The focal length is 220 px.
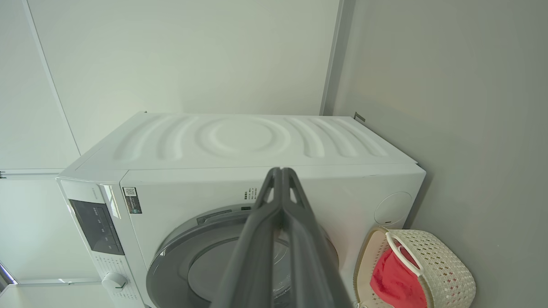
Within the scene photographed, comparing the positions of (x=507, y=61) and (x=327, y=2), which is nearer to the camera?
(x=507, y=61)

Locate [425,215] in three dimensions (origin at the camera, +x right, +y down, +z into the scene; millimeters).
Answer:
(399, 162, 567)

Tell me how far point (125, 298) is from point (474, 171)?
0.870 meters

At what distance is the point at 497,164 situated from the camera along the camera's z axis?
409 mm

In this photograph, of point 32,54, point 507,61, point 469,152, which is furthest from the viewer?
point 32,54

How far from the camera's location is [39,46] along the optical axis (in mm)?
755

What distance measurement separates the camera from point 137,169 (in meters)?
0.468

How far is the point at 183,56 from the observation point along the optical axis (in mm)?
882

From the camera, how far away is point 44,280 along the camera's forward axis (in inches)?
42.91

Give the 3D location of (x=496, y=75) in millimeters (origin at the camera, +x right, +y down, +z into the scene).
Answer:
(401, -142, 393)

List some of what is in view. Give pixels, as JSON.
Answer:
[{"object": "machine", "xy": [256, 140]}]

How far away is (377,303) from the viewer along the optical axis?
53.3 centimetres

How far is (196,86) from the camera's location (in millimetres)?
940

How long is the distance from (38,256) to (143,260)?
112.6cm

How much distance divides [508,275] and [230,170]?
558mm

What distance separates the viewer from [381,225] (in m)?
0.556

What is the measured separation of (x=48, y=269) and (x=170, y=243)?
123.4cm

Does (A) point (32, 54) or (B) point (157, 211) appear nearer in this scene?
(B) point (157, 211)
